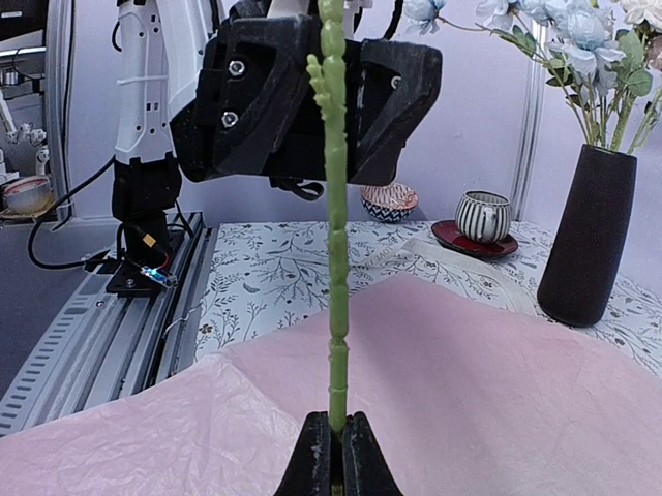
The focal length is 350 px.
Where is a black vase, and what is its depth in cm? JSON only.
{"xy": [575, 288], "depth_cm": 34.3}
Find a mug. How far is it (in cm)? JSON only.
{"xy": [483, 216], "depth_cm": 53.5}
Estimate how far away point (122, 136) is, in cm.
34.6
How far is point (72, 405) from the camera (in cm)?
20.8
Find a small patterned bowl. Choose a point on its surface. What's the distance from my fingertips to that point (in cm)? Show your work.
Where the fingertips would meet: at (337, 426), depth ≈ 9.3 cm
Small patterned bowl: at (389, 204), depth ≈ 65.4 cm
Ahead = object depth − fingertip depth = 65.4 − 9.3 = 56.1 cm
Right of the fingertips ≈ 10.5 cm
Down from the fingertips ≈ -13.2 cm
Total distance = √(ahead² + right² + down²) = √(56.1² + 10.5² + (-13.2)²) = 58.6 cm
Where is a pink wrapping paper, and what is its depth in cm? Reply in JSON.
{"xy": [486, 400], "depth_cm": 25.6}
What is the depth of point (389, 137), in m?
0.110
